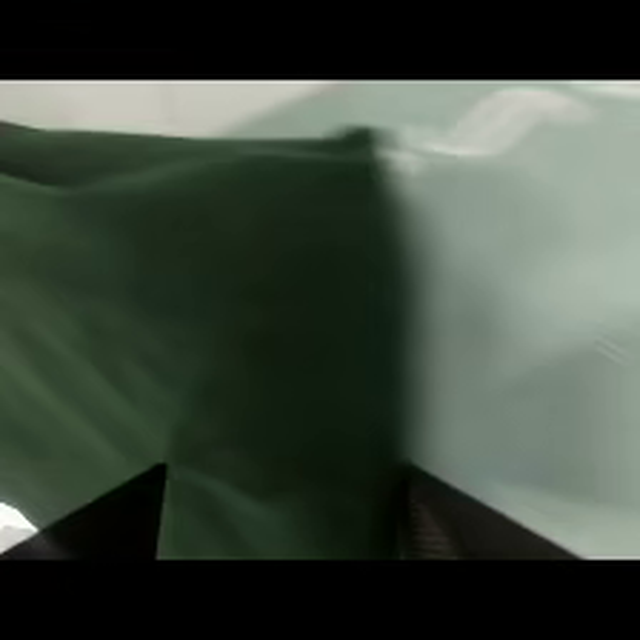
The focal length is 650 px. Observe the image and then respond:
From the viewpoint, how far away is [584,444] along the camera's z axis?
14.5 centimetres

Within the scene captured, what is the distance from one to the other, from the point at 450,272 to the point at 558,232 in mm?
26

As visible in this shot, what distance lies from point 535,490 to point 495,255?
0.188 ft

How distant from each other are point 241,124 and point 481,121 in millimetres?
65

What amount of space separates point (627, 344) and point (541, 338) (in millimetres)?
17

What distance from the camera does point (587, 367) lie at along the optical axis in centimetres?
13.9

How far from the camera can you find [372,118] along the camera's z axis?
150 mm

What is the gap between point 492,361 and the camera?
6.00 inches

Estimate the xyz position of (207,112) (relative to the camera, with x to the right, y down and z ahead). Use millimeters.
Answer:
(-19, -66, 178)

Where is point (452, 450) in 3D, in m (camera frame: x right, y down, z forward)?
(0.045, 0.024, 0.168)

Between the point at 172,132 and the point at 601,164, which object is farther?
the point at 172,132

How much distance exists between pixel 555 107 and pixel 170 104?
10.5 centimetres

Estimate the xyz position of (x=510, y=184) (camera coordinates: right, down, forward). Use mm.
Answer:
(48, -36, 137)

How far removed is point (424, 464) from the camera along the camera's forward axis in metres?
0.176

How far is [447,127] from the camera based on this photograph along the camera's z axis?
0.461 feet

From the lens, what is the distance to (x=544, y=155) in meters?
0.131

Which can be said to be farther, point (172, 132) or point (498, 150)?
point (172, 132)

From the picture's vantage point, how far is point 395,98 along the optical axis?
0.476ft

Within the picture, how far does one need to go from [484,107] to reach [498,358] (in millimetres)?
55

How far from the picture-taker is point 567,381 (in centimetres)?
14.3
